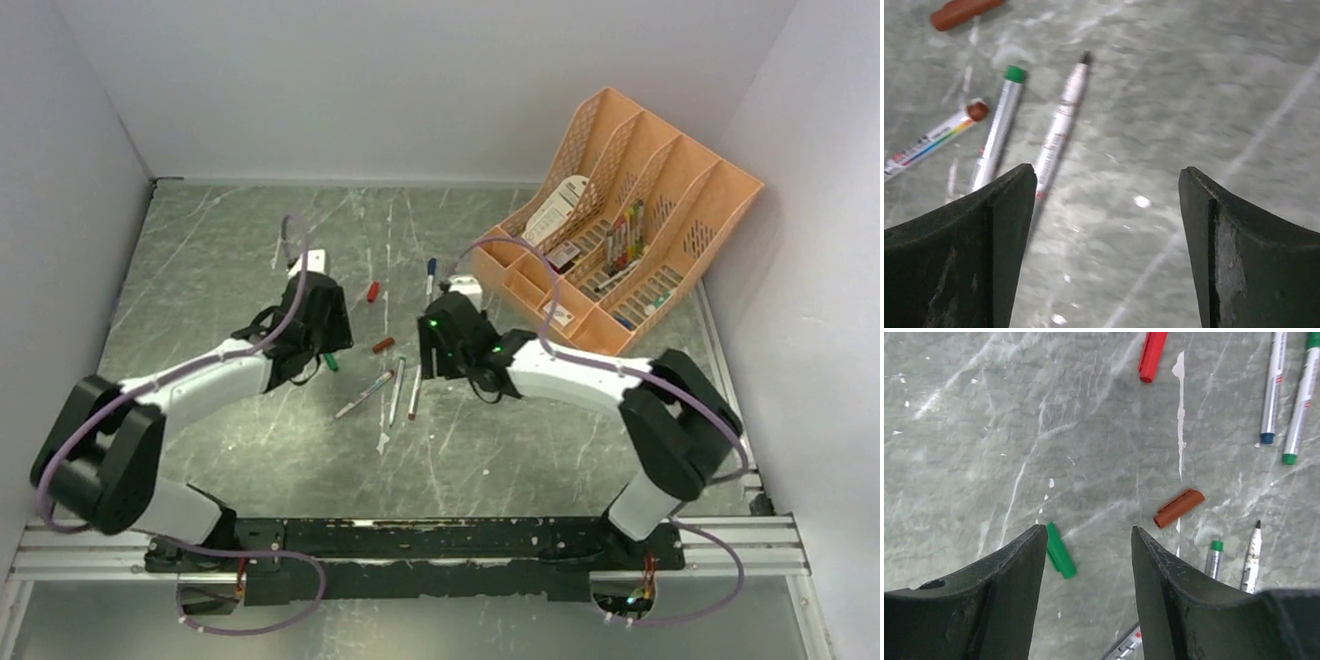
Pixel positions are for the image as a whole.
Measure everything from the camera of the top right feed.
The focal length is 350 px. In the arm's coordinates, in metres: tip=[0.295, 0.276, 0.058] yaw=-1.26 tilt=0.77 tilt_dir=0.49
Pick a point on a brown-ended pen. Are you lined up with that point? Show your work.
Brown-ended pen: pixel (908, 156)
Spot straight below the gripper: (1126, 154)
Offset right in the image: about -0.131 m
Offset up in the image: about -0.003 m
Image right, in the arm's axes = (cos(yaw), sin(yaw)) = (cos(-1.26), sin(-1.26)) = (0.306, -0.952)
Image up, in the arm's axes = (-sin(yaw), cos(yaw)) = (0.952, 0.306)
Move = offset right * image right + offset up * image up = -0.131 * (0.306, -0.952) + (-0.003) * (0.952, 0.306) = (-0.043, 0.124) m
Goal = tip + move = (0.295, 0.276) + (-0.043, 0.124) = (0.252, 0.400) m
Distance to move = sqrt((-0.043)^2 + 0.124^2) = 0.131 m
Lined up (within 0.02 m)? 0.131 >= 0.02, so no
